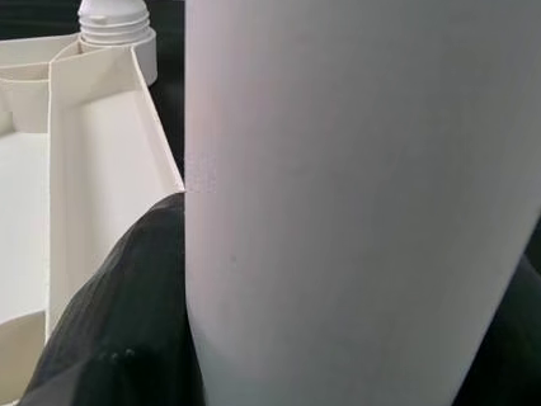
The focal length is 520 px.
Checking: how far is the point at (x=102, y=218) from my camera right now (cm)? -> It's about 26.2 centimeters away.
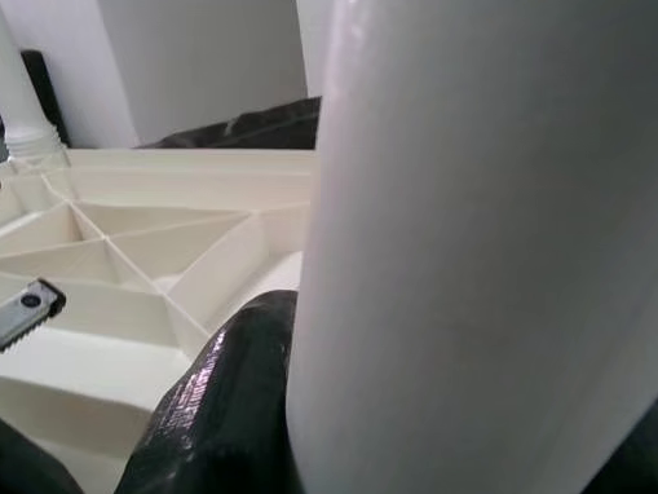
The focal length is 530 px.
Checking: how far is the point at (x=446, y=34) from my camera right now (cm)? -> It's about 4.6 centimeters away.
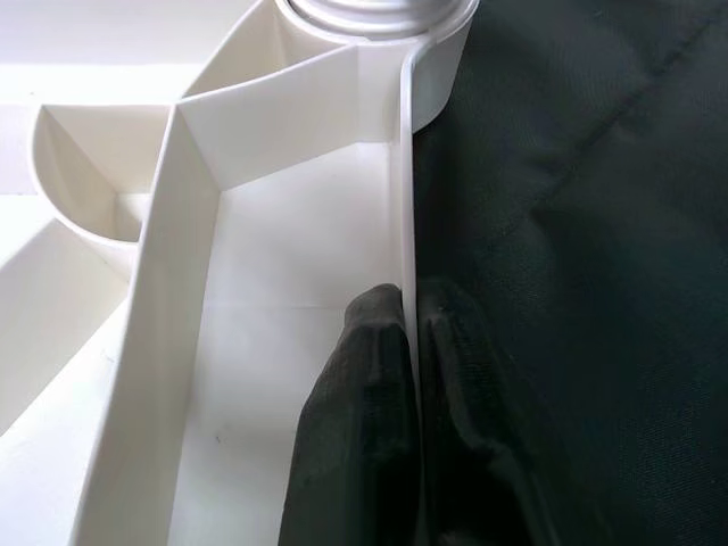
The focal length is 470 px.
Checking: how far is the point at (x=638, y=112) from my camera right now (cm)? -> It's about 17.0 centimeters away.
